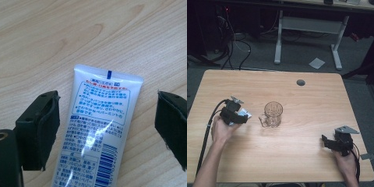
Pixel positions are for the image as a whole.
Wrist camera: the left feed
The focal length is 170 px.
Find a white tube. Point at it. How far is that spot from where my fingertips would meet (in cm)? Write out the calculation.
Where the fingertips would meet: at (106, 104), depth: about 11.4 cm
White tube: at (98, 129), depth: about 11.7 cm
Ahead = object depth - fingertip depth = 11.7 - 11.4 = 0.3 cm
Right of the fingertips: about -0.5 cm
Down from the fingertips: about 1.7 cm
Total distance = sqrt(ahead^2 + right^2 + down^2) = sqrt(0.3^2 + (-0.5)^2 + 1.7^2) = 1.8 cm
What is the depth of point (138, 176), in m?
0.13
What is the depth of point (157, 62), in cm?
16.0
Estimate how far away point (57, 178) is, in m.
0.11
